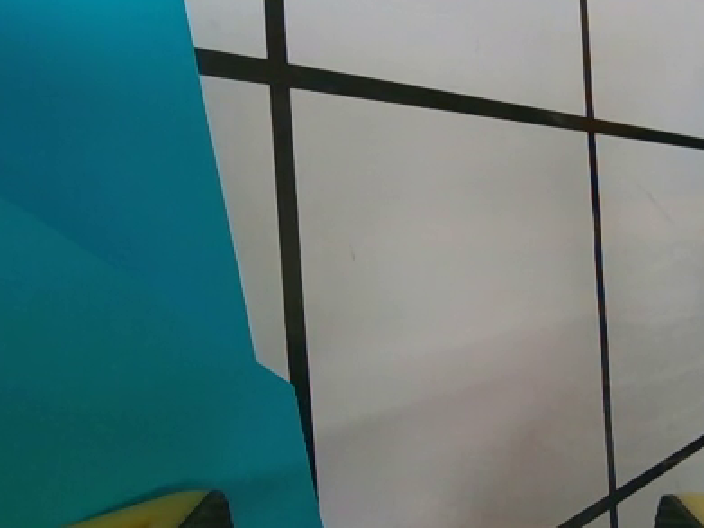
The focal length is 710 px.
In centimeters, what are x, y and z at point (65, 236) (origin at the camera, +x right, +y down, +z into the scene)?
(-3.5, -0.3, 9.1)

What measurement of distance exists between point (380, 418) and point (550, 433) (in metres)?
0.06

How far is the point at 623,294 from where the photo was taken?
7.55 inches

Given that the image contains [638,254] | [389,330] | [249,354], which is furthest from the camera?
[638,254]

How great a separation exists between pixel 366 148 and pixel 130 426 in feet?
0.20

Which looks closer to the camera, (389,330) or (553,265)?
(389,330)

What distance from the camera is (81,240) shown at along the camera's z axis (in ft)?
0.30

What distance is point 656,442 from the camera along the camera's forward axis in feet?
0.67

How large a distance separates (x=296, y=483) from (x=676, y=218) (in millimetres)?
162

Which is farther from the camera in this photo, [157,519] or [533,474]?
[533,474]

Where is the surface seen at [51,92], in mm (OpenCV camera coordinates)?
(-36, -21, 90)

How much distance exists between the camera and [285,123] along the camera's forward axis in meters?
0.12

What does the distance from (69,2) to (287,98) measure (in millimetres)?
36

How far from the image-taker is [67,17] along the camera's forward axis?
0.09m

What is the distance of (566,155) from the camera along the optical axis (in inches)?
6.86

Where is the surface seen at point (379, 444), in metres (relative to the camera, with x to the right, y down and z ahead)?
(0.005, 0.032, 0.128)

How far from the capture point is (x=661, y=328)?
207mm

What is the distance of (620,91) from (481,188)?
7.3 cm

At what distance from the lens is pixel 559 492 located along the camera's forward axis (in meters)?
0.17

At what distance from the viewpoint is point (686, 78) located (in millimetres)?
227

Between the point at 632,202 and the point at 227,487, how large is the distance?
0.15 meters

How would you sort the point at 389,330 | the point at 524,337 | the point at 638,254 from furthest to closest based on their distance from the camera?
the point at 638,254 > the point at 524,337 > the point at 389,330
